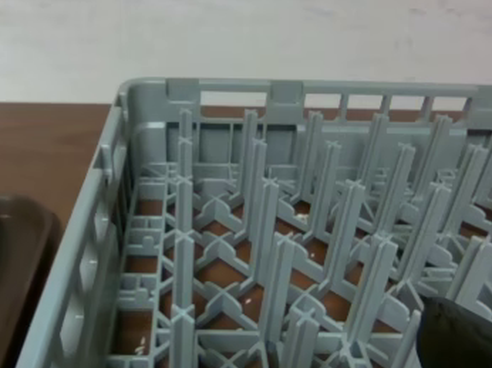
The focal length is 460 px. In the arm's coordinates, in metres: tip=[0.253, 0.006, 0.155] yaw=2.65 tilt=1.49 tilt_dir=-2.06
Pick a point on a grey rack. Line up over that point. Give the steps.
Grey rack: at (303, 230)
Where the gripper would land: below the image
Gap right in the image ≈ 0.097 m
Gap up in the image ≈ 0.245 m
Image right, in the arm's axes = (cos(yaw), sin(yaw)) = (cos(2.65), sin(2.65)) = (-0.882, 0.472)
Image up, in the arm's axes = (-sin(yaw), cos(yaw)) = (-0.472, -0.882)
Move = gap right × image right + gap up × image up = 0.097 × (-0.882, 0.472) + 0.245 × (-0.472, -0.882) = (-0.201, -0.170) m
Target = tip + move = (0.253, 0.006) + (-0.201, -0.170) = (0.052, -0.164) m
Distance to move = √((-0.201)² + (-0.170)²) = 0.263 m
Lined up before the move (within 0.02 m)? 0.263 ≥ 0.02, so no
